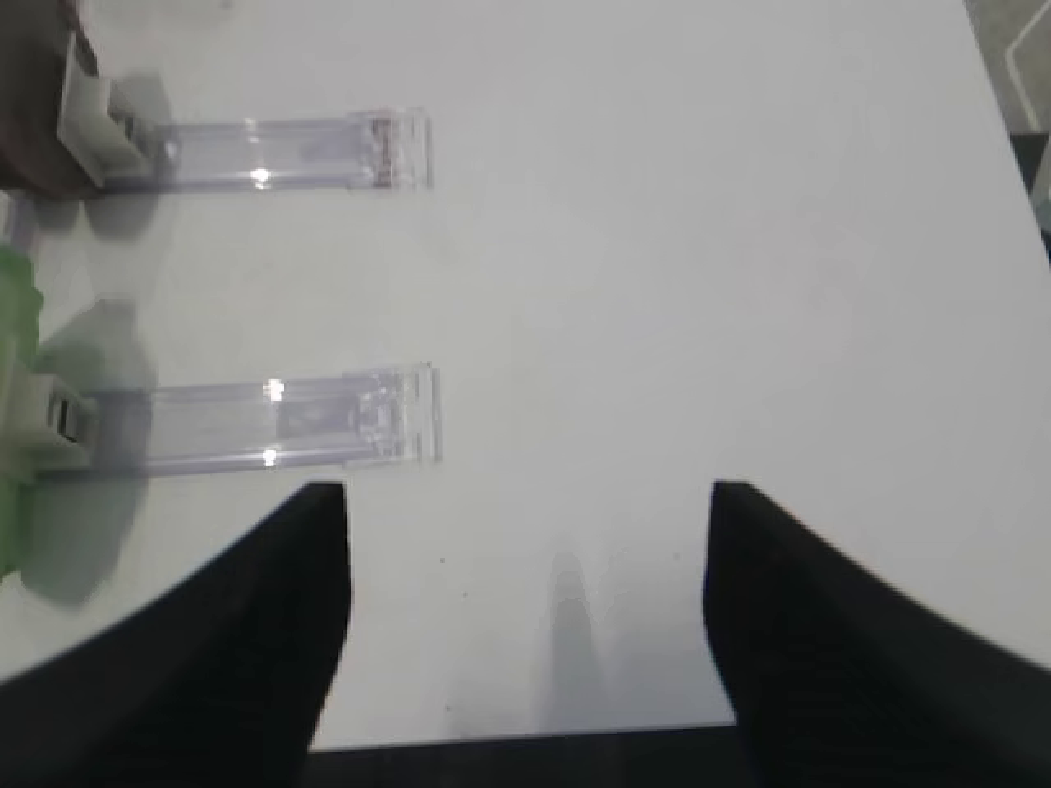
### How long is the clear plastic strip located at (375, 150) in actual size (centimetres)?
At its longest, the clear plastic strip located at (375, 150) measures roughly 12.0 cm.

